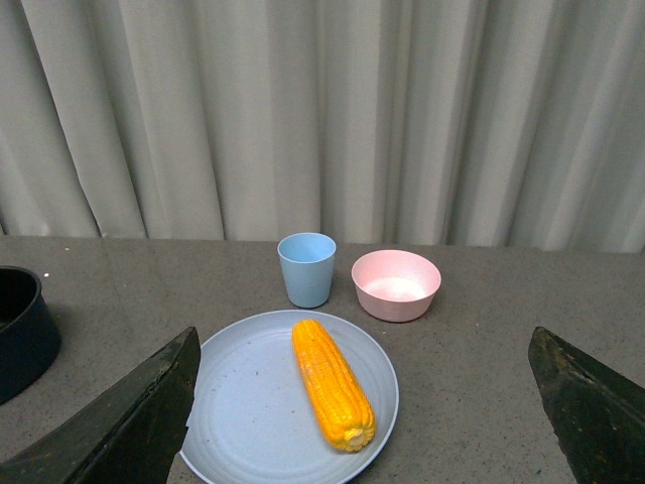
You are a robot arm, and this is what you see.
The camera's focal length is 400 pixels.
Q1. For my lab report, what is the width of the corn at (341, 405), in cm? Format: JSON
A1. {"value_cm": 4.8}

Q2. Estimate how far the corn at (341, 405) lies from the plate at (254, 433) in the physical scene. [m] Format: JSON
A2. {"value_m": 0.094}

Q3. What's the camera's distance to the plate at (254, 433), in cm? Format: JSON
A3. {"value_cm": 38.5}

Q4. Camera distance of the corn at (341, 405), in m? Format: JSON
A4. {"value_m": 0.358}

